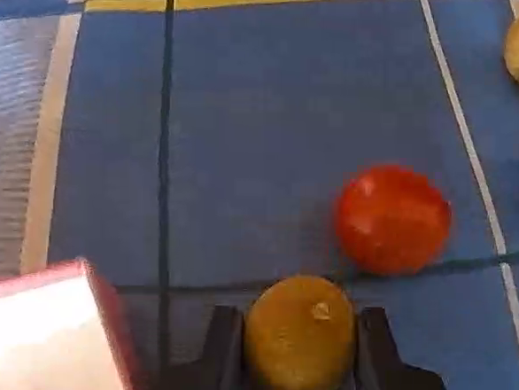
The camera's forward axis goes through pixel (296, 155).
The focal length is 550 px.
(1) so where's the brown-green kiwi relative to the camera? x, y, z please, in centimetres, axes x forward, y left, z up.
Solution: [10.9, -0.1, -3.2]
